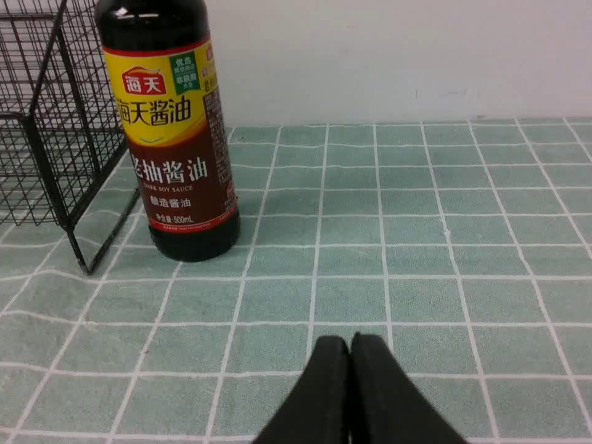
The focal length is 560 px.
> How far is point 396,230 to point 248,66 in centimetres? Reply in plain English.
My estimate is 24.0 cm.
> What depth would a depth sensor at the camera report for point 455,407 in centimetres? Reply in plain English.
Maybe 27.6 cm.
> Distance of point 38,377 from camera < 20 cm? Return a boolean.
false
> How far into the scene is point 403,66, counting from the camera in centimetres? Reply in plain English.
53.1 cm, roughly.
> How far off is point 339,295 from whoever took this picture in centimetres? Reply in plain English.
It's 35.4 cm away.
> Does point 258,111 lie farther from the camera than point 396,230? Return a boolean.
true
